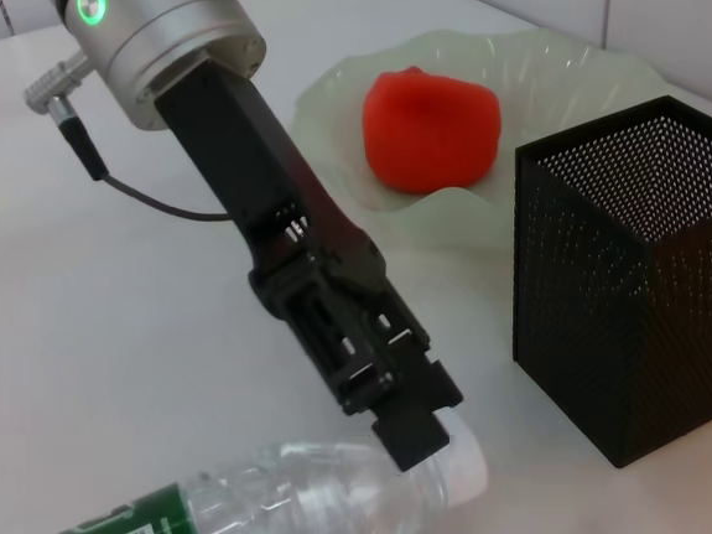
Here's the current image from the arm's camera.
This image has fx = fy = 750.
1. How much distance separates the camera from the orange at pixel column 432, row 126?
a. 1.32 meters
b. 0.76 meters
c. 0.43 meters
c
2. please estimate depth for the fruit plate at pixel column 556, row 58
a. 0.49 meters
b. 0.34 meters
a
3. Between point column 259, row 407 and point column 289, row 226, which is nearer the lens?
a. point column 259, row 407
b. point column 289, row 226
b
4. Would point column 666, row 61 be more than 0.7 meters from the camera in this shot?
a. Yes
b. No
b
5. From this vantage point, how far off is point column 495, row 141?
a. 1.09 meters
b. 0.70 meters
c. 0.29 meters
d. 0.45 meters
d
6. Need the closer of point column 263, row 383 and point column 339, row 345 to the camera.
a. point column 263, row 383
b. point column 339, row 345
b
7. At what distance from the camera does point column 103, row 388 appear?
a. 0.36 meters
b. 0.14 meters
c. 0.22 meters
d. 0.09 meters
a
